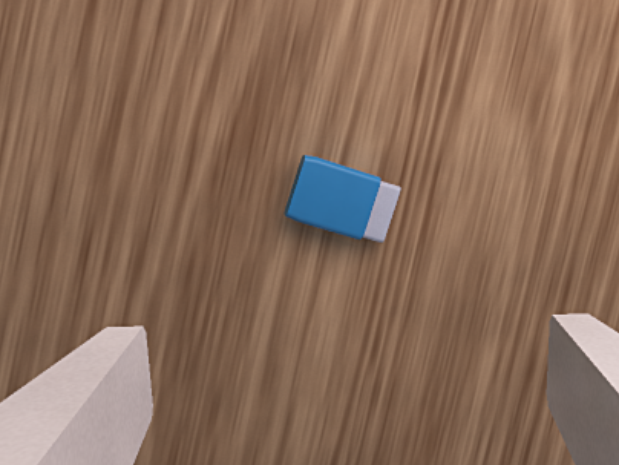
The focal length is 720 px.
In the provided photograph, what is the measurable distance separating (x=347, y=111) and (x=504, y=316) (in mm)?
138

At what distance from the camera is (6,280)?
0.337m

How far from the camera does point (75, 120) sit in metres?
0.329

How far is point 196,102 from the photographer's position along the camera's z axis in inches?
13.22

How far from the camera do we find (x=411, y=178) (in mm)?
358

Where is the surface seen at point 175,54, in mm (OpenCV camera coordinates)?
(-62, -82, 331)

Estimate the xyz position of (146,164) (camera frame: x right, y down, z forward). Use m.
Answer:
(-0.075, -0.032, 0.337)

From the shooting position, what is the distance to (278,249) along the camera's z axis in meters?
0.354

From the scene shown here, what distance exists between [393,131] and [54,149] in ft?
0.519

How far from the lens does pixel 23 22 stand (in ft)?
1.045

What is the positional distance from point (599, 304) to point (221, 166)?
0.217 meters

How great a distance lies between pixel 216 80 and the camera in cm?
33.5

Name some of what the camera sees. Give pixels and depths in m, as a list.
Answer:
- plug [340,200]: 0.343 m

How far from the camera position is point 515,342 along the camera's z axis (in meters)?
0.383
